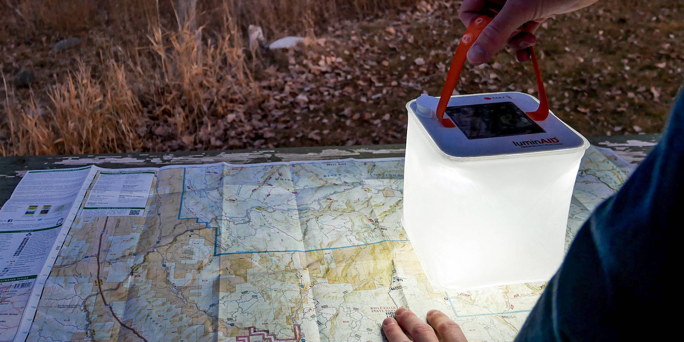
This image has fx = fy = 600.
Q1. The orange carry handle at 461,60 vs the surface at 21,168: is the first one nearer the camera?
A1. yes

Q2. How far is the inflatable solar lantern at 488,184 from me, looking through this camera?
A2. approx. 0.591 m

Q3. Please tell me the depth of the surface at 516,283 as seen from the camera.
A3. approx. 0.677 m

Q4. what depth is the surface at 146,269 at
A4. approx. 0.690 m

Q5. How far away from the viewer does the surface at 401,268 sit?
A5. approx. 0.713 m

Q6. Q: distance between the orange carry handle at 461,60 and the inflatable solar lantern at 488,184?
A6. approx. 0.127 m

